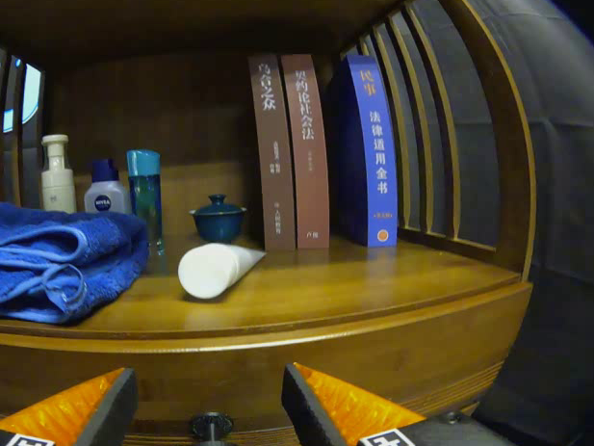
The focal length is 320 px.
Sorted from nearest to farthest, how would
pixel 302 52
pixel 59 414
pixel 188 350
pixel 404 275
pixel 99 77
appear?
1. pixel 59 414
2. pixel 188 350
3. pixel 404 275
4. pixel 99 77
5. pixel 302 52

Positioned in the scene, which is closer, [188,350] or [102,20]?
[188,350]

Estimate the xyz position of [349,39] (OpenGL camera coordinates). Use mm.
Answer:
(117, 354, -447)

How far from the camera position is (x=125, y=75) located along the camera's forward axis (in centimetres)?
41.9

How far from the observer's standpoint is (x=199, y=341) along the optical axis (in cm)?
14.7

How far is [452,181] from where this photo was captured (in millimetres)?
314

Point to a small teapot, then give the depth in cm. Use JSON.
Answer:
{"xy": [219, 220], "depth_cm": 37.7}

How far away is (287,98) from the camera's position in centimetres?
34.8

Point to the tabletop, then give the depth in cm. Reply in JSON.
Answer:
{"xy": [354, 285], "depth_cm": 23.2}

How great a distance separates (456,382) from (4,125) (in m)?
0.588

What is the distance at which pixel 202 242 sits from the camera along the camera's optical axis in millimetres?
402

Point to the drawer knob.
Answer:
(211,443)

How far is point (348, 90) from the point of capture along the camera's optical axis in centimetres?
36.5

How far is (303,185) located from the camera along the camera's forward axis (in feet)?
1.182

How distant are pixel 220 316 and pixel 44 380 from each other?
0.383ft

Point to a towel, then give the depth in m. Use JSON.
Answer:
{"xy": [26, 262], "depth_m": 0.139}

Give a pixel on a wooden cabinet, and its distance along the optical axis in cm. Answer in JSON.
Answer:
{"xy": [200, 357], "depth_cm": 13.7}

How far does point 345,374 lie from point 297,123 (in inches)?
11.62

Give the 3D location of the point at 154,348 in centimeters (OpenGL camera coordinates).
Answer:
(-6.8, -7.2, -13.4)

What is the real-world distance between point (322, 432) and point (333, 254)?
259mm

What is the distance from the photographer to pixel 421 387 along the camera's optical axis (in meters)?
0.179

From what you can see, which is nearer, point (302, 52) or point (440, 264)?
point (440, 264)
